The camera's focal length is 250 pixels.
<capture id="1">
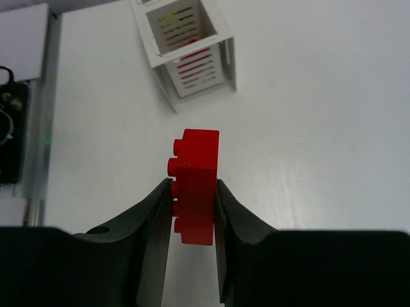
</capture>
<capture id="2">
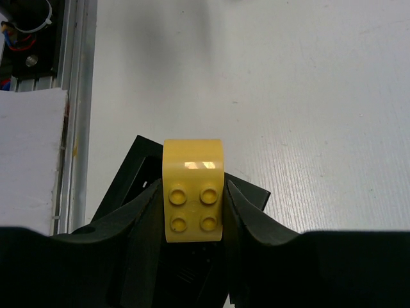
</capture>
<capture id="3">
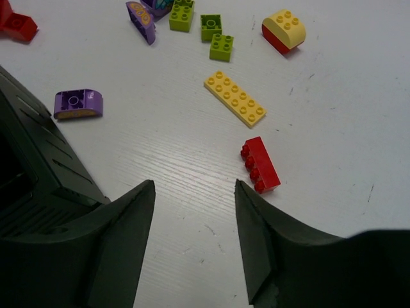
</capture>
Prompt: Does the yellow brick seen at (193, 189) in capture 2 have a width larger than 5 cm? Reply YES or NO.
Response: NO

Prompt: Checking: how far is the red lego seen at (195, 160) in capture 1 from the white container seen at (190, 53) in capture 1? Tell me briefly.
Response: About 22.5 cm.

